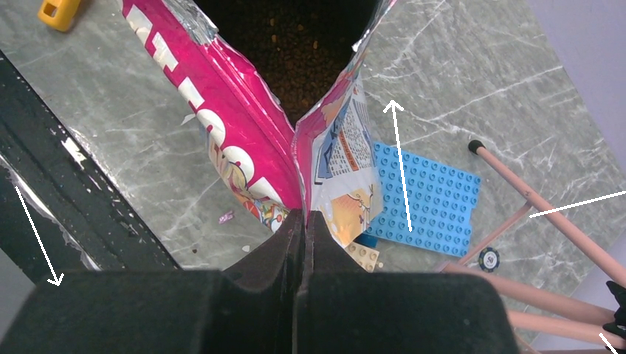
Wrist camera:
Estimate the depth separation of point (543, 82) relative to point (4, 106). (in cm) 22.4cm
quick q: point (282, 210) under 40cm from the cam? yes
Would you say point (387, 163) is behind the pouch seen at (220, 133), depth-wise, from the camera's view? yes
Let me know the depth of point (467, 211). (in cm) 48.3cm
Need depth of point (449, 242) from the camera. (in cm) 47.1cm
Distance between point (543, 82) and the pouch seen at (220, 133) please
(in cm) 62.8cm
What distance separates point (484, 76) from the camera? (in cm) 53.0cm
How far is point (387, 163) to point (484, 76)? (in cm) 24.8cm
